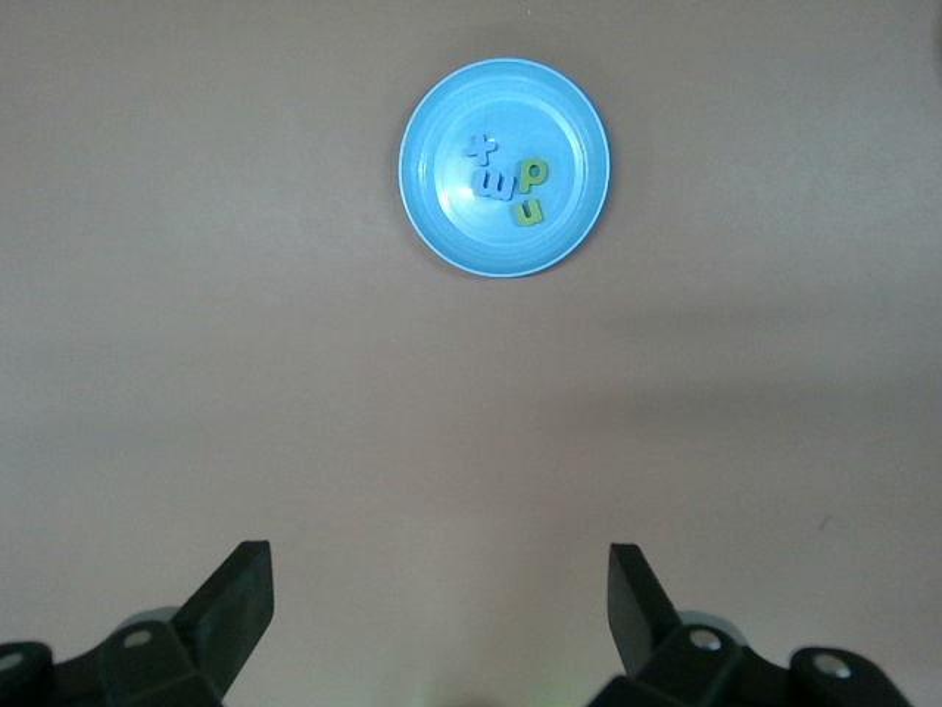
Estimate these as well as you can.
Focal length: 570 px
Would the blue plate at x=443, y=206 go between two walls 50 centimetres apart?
yes

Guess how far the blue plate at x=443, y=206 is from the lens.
about 56.2 centimetres

